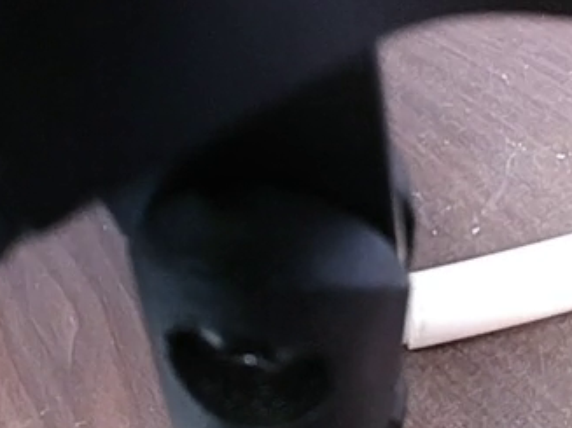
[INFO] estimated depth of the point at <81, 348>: 10.2 in
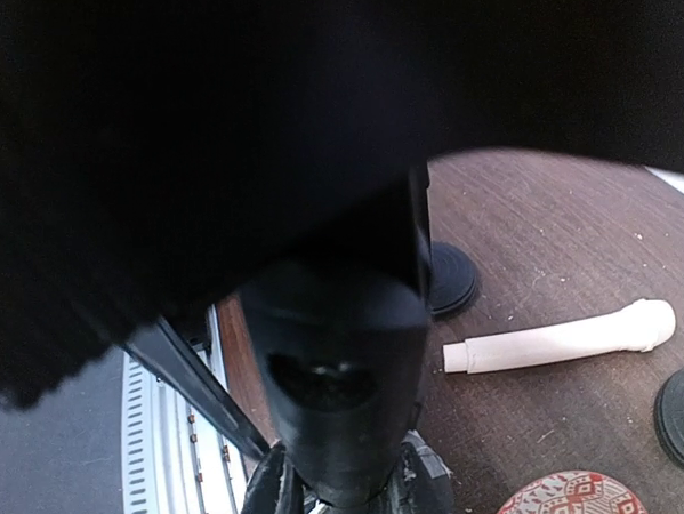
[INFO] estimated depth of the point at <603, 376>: 11.4 in
